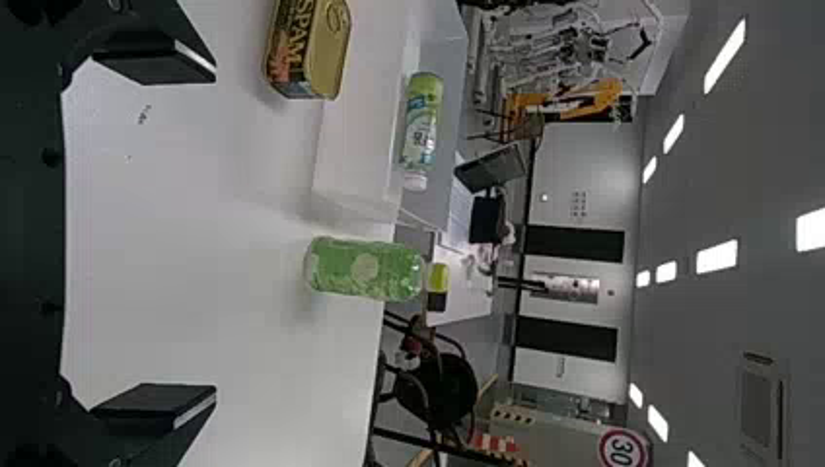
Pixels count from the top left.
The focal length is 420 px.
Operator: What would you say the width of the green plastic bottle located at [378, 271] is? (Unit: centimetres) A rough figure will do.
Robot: 6 centimetres
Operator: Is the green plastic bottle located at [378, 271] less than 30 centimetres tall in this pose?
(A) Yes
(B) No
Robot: A
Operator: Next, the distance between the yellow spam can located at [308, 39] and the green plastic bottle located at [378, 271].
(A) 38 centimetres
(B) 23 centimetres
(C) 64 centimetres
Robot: B
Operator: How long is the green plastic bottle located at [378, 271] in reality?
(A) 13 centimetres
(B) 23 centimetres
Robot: A
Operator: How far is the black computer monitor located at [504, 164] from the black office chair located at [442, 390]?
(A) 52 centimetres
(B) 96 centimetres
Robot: B
